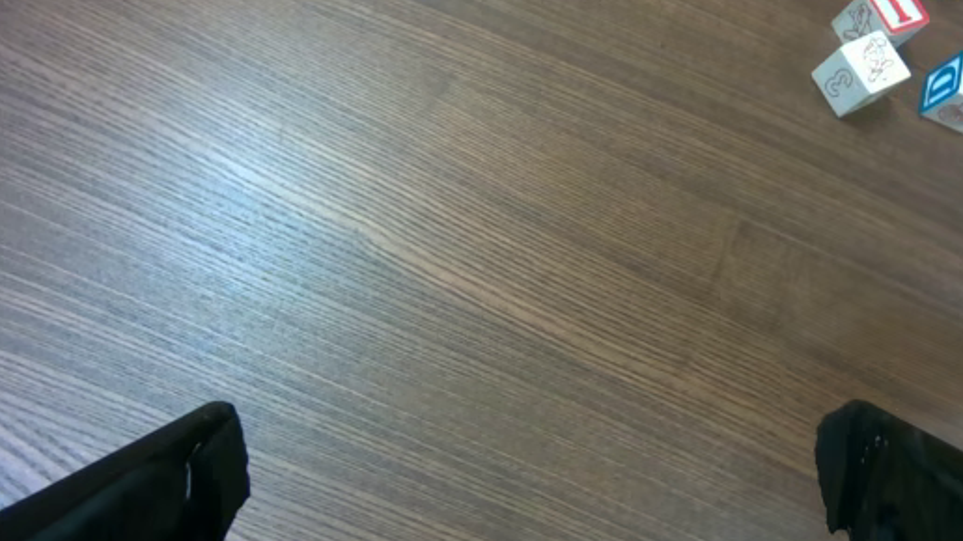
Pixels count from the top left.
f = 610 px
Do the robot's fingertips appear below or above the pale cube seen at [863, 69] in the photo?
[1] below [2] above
1

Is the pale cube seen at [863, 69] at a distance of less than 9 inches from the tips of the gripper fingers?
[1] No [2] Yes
1

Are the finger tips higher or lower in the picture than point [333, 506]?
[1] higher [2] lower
1

